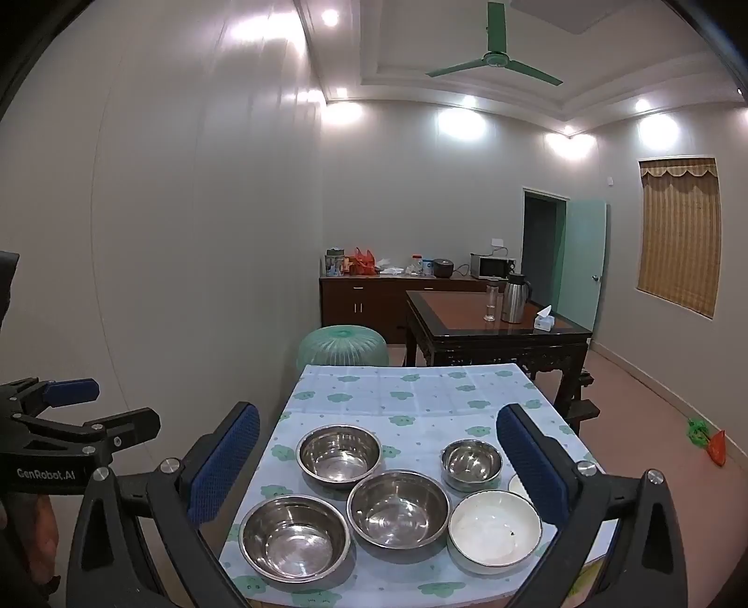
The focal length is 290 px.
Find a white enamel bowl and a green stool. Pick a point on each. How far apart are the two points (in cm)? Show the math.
White enamel bowl: at (494, 526), depth ~ 39.1 cm
Green stool: at (336, 345), depth ~ 159.9 cm
Gap across the image ~ 50.3 cm
Depth gap = 159.9 - 39.1 = 120.8 cm
Straight-line distance = sqrt(gap across the image**2 + depth gap**2) = sqrt(50.3**2 + 120.8**2) = 130.9 cm
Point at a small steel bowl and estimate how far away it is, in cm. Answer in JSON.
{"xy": [336, 454], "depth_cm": 59.5}
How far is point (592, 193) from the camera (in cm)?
274.6
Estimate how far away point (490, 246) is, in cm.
335.5
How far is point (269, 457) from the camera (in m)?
0.567
